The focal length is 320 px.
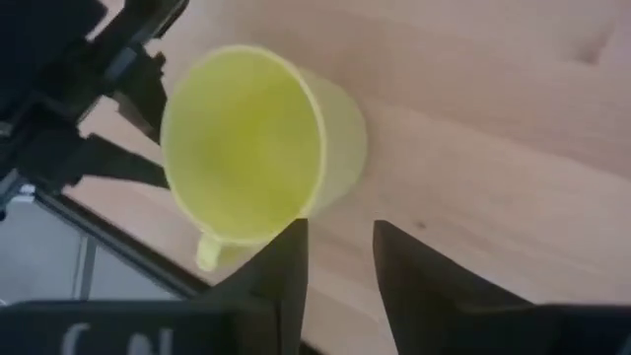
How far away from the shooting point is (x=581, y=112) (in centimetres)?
16.3

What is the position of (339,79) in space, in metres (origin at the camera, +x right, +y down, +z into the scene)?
(0.016, -0.064, 0.209)

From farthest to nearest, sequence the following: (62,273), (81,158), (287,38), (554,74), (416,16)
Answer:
(62,273), (287,38), (416,16), (554,74), (81,158)

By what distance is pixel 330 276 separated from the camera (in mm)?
231

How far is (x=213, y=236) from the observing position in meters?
0.157

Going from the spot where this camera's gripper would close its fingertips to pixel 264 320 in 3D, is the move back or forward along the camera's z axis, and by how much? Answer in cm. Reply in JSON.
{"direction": "back", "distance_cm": 6.9}

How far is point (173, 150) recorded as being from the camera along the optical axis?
162 mm

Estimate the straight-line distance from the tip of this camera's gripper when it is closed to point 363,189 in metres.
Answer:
0.106

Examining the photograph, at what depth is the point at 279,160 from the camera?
0.212 meters

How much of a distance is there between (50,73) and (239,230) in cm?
10.9

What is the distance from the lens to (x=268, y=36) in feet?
0.740

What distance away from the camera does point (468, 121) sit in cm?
18.4

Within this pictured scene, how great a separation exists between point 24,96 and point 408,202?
0.201 m

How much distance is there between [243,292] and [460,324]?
0.038 m

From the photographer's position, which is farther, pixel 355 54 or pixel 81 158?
pixel 355 54

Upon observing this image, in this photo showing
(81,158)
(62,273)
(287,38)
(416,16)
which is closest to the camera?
(81,158)

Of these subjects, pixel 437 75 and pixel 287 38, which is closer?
pixel 437 75

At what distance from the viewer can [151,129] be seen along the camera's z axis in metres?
0.170

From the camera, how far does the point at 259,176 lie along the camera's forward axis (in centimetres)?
20.4

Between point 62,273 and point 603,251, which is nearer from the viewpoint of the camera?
point 603,251

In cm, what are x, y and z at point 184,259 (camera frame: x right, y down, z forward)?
(-11.9, 7.5, 28.9)

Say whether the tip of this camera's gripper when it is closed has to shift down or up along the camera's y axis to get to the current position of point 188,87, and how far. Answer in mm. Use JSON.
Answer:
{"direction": "up", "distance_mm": 63}

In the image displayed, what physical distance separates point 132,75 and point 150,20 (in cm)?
3.0

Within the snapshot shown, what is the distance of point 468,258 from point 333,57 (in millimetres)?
153

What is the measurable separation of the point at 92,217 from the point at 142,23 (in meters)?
0.258

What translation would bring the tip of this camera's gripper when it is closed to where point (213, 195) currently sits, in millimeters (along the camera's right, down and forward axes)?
(-67, -8, 66)

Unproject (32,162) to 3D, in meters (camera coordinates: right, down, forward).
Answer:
(-0.123, -0.007, 0.137)
